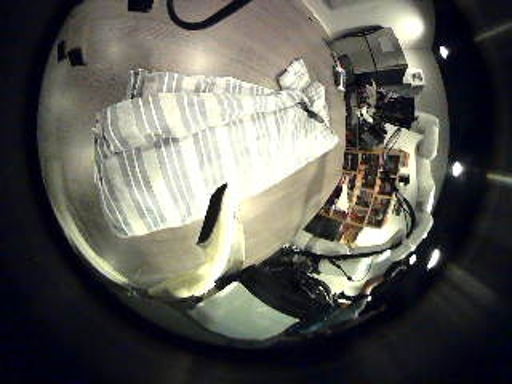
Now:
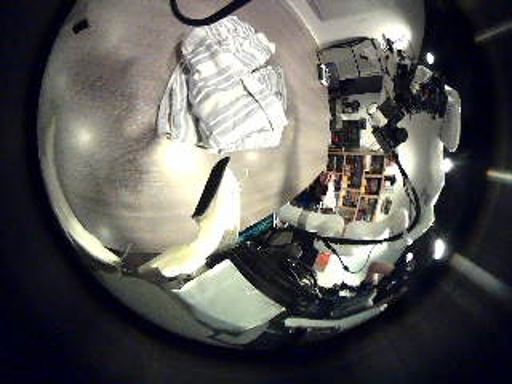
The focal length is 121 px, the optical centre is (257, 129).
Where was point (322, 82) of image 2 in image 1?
[339, 88]
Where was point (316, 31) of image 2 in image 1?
[326, 19]
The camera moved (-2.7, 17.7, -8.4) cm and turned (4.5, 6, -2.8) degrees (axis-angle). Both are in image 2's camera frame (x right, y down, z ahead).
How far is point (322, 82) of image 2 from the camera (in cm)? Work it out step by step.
Match in image 1: (339, 88)
Lens distortion: too large to triangulate
Depth: about 86.6 cm
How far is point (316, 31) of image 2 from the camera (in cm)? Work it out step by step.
Match in image 1: (326, 19)
Lens distortion: too large to triangulate
Depth: about 157.7 cm
